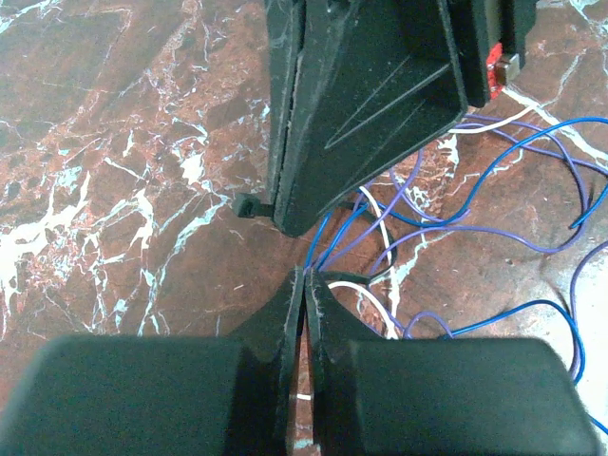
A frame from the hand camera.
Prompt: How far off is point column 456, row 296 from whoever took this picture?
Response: Roughly 189 millimetres from the viewpoint.

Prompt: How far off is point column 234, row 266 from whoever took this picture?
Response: Roughly 216 millimetres from the viewpoint.

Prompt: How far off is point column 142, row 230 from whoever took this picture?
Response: Roughly 235 millimetres from the viewpoint.

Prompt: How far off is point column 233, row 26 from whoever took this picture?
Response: Roughly 284 millimetres from the viewpoint.

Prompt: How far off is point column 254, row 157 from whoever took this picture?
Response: Roughly 239 millimetres from the viewpoint.

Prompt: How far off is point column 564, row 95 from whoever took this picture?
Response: Roughly 217 millimetres from the viewpoint.

